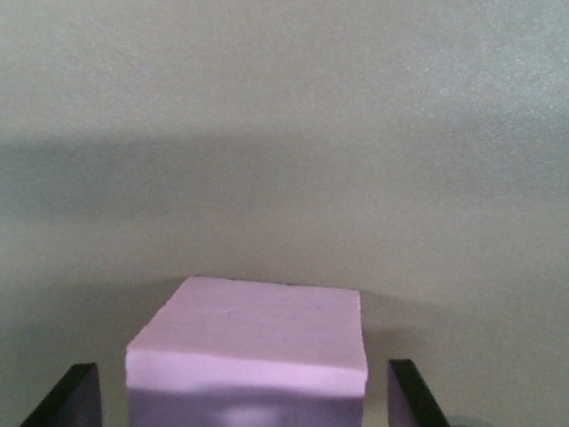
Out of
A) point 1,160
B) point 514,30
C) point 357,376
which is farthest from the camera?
point 1,160

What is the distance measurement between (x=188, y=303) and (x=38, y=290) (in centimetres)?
7.3

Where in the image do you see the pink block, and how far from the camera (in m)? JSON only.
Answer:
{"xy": [246, 390], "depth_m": 0.127}

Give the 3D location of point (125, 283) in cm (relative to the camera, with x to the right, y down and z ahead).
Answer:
(-6.0, 2.6, 18.8)

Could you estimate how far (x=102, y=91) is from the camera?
17.4 cm

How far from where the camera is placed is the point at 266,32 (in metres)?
0.165

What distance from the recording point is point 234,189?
17.7 centimetres

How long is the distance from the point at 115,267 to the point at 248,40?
9.7 cm

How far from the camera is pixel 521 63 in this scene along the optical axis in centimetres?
15.9

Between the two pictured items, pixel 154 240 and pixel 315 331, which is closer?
pixel 315 331

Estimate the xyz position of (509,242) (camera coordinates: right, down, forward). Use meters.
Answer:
(0.078, 0.010, 0.172)

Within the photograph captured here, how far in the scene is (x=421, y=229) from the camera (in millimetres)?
174

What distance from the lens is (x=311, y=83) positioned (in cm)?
16.7

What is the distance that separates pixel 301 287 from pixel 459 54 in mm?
96

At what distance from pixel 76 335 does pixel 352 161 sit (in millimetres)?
126

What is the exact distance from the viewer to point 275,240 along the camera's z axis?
179 mm

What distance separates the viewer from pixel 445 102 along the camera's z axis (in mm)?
164

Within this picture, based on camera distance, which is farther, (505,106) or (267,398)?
(505,106)
